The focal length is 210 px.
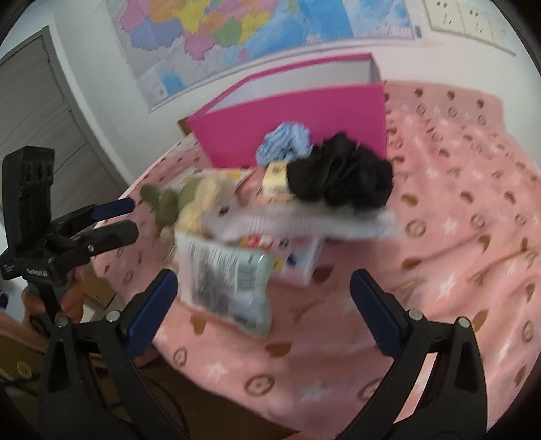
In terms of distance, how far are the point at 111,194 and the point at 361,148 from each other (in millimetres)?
1582

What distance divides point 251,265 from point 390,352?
0.312ft

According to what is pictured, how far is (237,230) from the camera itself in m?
0.156

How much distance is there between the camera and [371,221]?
14.8 cm

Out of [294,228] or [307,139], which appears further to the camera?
[307,139]

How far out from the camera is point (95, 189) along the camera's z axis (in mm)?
1096

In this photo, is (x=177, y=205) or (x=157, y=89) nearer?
(x=177, y=205)

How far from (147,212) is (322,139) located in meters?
0.307

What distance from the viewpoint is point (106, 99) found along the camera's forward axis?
78.0cm

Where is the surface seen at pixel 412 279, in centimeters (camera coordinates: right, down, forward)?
(11.1, 5.0, 12.0)

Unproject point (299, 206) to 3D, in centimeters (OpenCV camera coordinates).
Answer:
(3.1, -0.5, 17.3)

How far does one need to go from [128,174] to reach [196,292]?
1.517m

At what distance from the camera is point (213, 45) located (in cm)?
41.4

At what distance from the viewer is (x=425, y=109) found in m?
0.281

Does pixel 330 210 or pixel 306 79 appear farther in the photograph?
pixel 306 79

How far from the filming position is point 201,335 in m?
0.149

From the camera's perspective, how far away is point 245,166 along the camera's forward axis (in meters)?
0.328

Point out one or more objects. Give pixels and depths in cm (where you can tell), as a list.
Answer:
- blue checked scrunchie [287,139]: 23.3 cm
- open pink box [304,111]: 21.3 cm
- green plush [166,200]: 23.0 cm
- foil packet [226,281]: 13.9 cm
- grey door [37,118]
- beige teddy bear [200,202]: 16.0 cm
